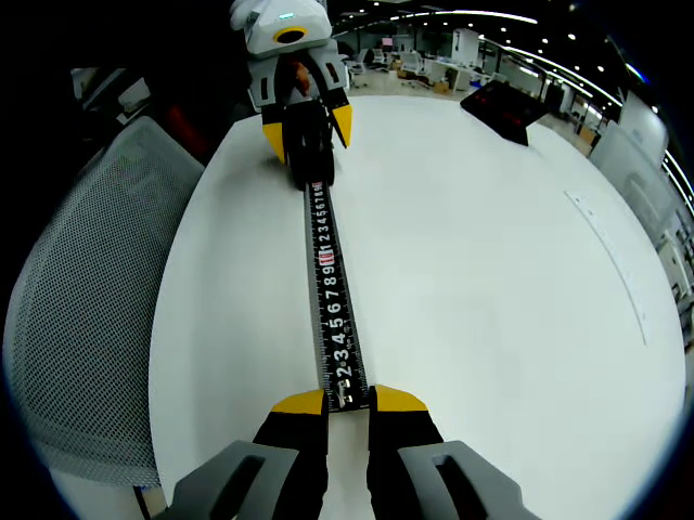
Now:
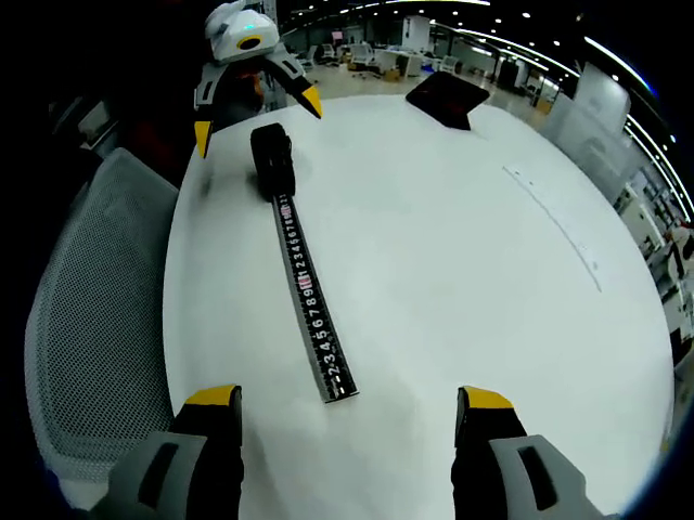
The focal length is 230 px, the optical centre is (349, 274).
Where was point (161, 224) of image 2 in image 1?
[180, 201]
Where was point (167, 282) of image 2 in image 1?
[170, 265]
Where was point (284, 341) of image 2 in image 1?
[289, 367]
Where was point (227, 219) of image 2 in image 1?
[249, 203]
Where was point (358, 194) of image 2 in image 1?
[408, 195]
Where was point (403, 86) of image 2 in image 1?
[454, 99]
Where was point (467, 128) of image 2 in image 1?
[525, 143]
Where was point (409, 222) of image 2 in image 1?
[466, 237]
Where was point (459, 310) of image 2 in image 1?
[513, 356]
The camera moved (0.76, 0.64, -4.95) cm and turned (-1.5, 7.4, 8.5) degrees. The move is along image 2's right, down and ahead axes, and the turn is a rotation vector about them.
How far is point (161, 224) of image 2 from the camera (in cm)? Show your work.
Same point in image 1: (180, 201)
Lens distortion: too large to triangulate
Depth by eye ~ 27.5 cm
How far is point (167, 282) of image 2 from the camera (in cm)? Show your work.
Same point in image 1: (170, 265)
Lens distortion: too large to triangulate
Depth by eye ~ 21.0 cm
